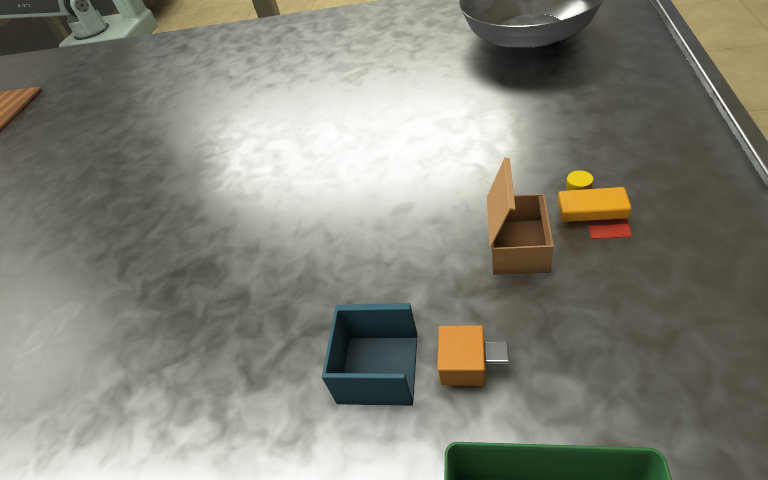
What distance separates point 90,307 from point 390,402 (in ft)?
2.23

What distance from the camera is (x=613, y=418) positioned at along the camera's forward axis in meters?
0.69

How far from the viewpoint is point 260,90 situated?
1.53m

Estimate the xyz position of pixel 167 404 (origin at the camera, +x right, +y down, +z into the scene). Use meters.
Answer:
(-0.364, 0.277, 0.836)

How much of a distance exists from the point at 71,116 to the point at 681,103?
178.6cm

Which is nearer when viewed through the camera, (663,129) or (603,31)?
(663,129)

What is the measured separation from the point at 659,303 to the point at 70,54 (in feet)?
7.51

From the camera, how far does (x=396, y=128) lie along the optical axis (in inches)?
49.68

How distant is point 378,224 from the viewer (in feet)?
3.41

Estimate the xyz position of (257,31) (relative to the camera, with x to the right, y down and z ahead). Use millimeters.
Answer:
(-470, -774, 1847)

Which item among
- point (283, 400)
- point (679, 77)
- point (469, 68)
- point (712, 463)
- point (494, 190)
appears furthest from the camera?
point (469, 68)

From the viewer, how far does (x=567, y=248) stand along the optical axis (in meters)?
0.91

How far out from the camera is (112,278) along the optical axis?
1.07m

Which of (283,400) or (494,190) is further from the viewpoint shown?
(494,190)

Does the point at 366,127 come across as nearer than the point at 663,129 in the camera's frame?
No

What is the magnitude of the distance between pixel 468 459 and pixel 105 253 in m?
0.93

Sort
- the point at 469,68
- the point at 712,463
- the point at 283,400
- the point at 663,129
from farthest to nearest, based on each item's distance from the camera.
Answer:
the point at 469,68 → the point at 663,129 → the point at 283,400 → the point at 712,463

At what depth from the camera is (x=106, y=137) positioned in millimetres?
1504

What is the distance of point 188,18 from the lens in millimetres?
4654

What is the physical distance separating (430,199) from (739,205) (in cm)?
56.9

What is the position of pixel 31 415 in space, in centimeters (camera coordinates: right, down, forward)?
(-61.7, 30.7, 87.1)

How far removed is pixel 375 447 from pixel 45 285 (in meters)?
0.85

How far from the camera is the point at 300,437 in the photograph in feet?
2.48
